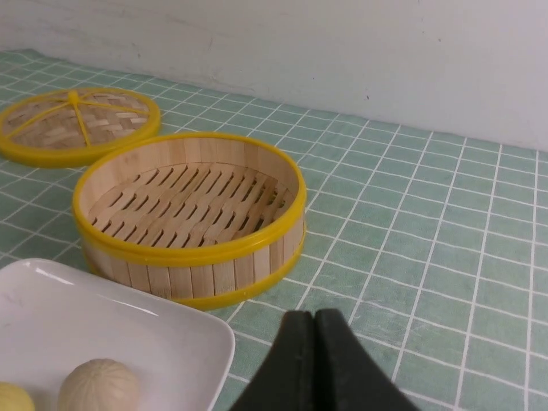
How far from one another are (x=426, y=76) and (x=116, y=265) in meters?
0.530

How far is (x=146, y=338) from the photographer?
1.424 ft

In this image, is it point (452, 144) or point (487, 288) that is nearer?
point (487, 288)

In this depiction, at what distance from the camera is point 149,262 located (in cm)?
44.5

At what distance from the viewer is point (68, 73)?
103.3 cm

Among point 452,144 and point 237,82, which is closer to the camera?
point 452,144

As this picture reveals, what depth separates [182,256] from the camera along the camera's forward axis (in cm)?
44.1

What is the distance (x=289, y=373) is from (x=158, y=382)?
0.343 metres

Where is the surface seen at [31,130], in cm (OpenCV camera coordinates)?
(-34.5, -10.6, 75.4)

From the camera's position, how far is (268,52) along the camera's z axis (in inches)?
34.10

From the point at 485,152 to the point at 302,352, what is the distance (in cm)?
72.4

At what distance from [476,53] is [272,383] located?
2.388ft

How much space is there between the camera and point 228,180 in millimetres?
619

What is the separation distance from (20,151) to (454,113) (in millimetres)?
616

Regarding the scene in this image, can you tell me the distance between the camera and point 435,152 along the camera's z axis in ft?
2.442

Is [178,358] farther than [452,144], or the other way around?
[452,144]

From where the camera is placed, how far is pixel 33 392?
396mm

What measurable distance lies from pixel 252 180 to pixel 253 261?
171 mm

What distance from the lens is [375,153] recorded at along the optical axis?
2.447 ft

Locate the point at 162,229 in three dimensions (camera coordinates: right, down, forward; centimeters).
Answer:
(-11.4, 2.4, 53.3)

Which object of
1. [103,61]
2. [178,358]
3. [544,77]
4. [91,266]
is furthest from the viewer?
[103,61]

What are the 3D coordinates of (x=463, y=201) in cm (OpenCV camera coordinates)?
(23.4, -0.5, 63.2)

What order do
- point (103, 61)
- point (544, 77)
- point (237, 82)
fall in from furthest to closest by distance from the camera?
point (103, 61) > point (237, 82) > point (544, 77)
